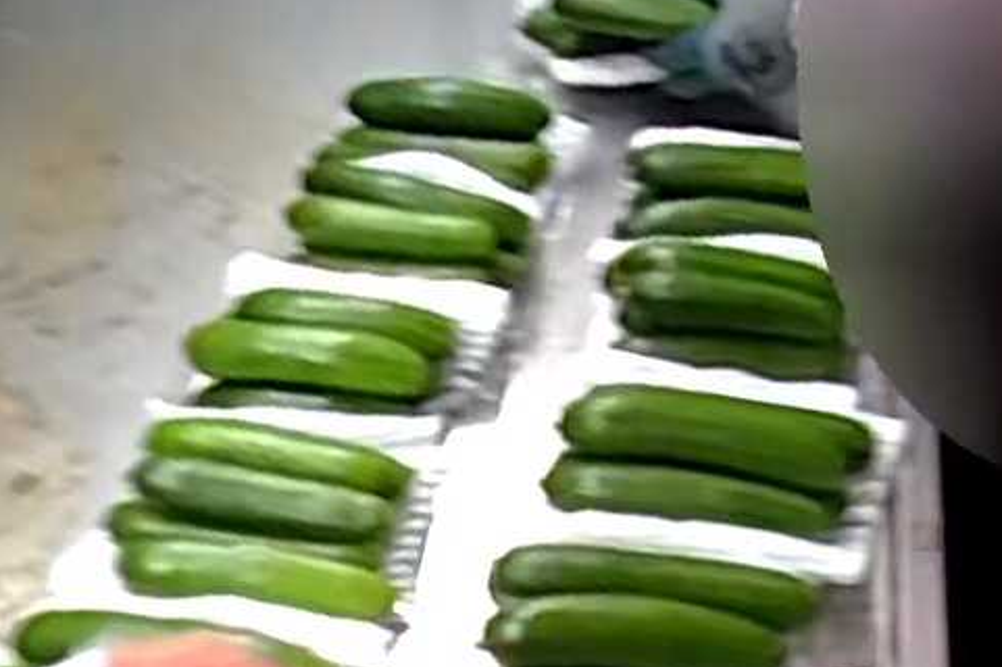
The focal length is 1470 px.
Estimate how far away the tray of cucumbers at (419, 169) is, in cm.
90.7
